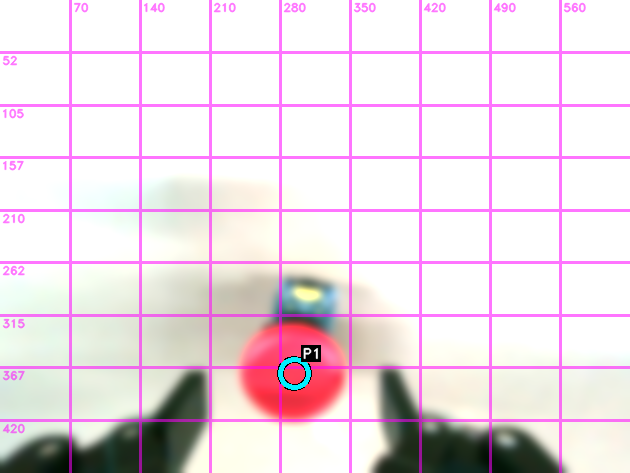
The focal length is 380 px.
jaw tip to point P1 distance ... 3 cm
